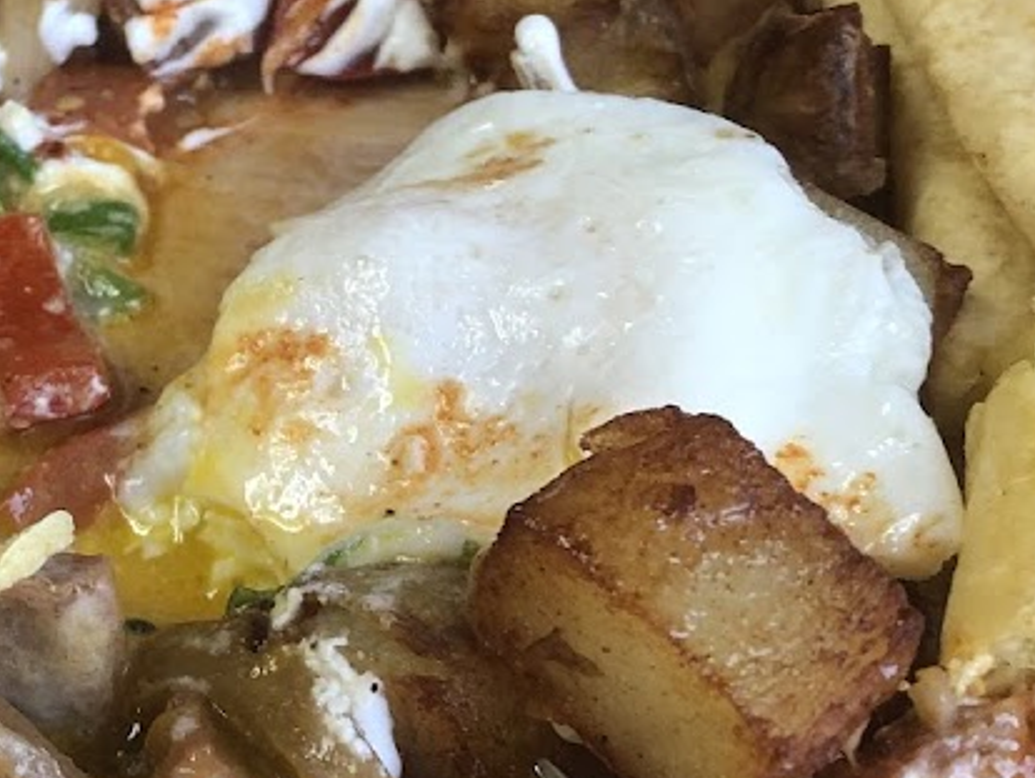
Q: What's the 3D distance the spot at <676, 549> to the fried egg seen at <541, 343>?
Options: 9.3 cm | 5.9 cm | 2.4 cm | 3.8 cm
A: 5.9 cm
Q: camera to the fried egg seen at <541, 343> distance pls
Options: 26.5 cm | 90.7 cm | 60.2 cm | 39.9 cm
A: 39.9 cm
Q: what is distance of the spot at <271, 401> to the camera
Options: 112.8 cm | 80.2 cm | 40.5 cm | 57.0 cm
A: 40.5 cm
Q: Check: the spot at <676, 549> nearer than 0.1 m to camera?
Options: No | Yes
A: No
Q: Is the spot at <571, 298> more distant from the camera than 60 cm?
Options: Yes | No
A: No
